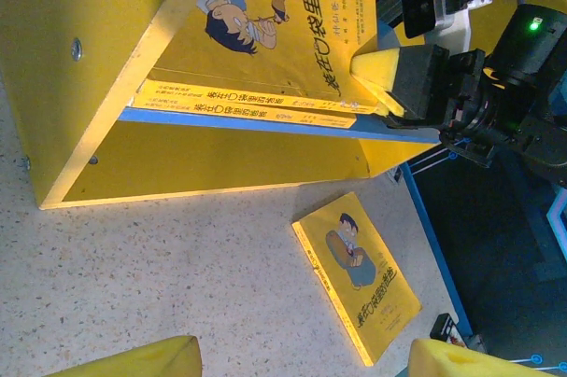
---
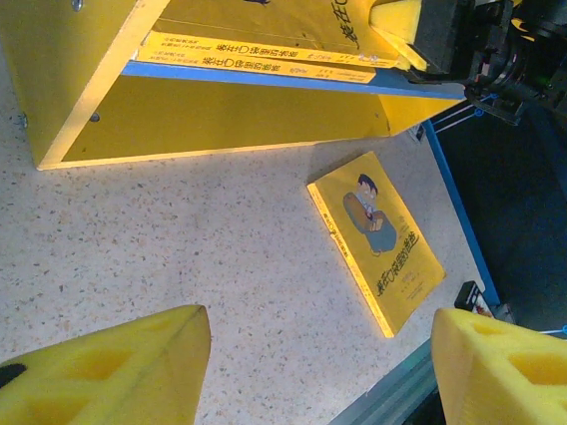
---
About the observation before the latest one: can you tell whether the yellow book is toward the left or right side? Left.
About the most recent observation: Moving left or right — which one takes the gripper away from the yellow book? Right.
